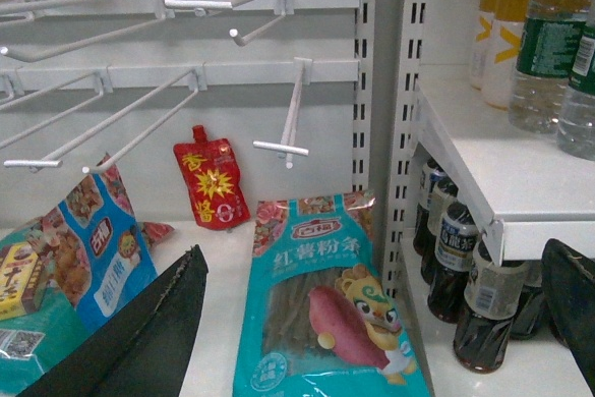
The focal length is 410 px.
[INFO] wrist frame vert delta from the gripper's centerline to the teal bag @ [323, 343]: down by 31 cm
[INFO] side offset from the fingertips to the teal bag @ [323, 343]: left by 2 cm
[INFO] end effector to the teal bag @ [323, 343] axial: 21 cm
